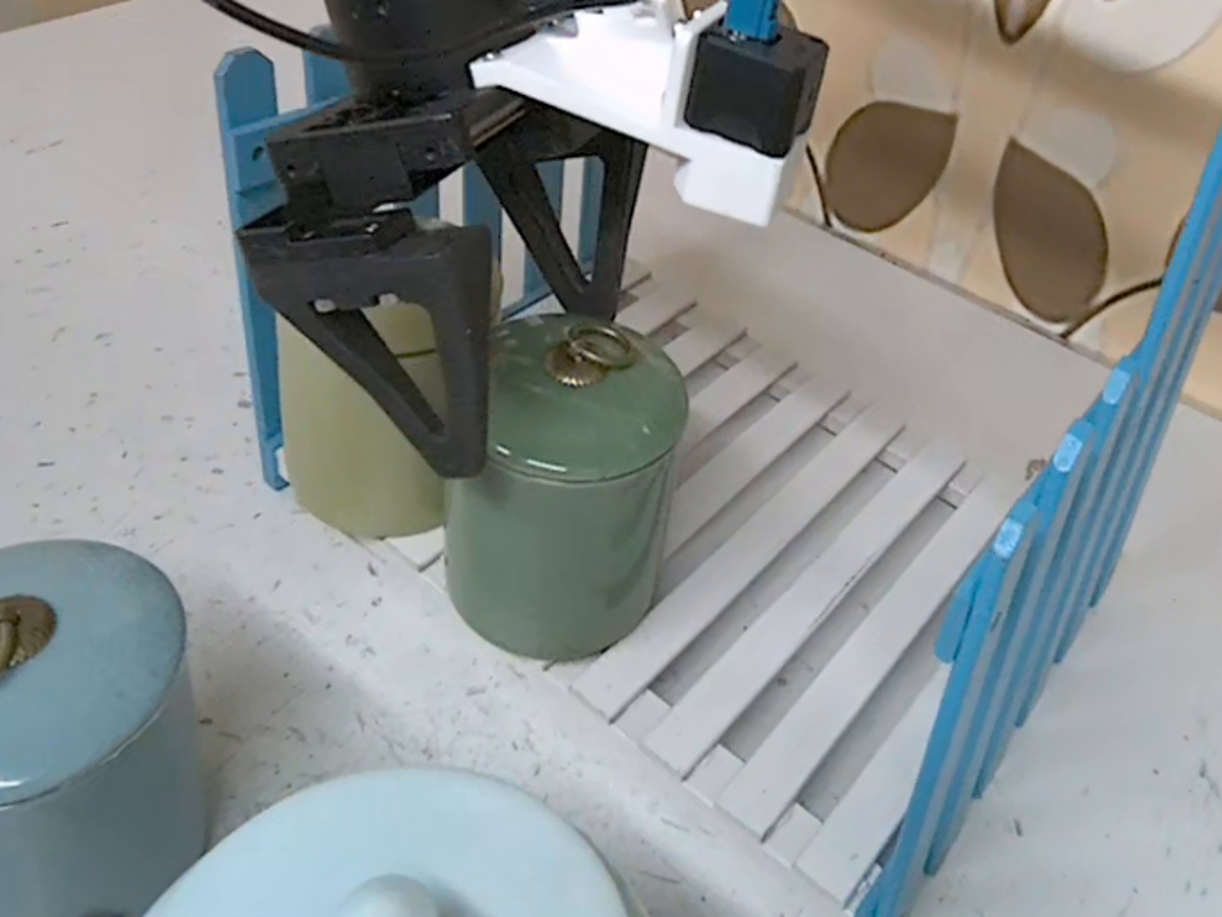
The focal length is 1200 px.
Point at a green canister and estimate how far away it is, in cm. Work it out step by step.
Position in the image: (560, 513)
Edges: (533, 657), (589, 320)
Size in the image = √((589 − 533)² + (657 − 320)²) = 342 px
Physical size ≈ 11.6 cm
Distance from the camera = focal length × physical size ÷ size in the image = 1200 × 11.6 ÷ 342 = 40.7 cm
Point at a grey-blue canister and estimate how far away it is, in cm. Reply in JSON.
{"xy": [13, 706], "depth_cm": 29.8}
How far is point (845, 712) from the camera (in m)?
0.44
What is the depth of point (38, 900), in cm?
30.9
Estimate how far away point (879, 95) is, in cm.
70.5
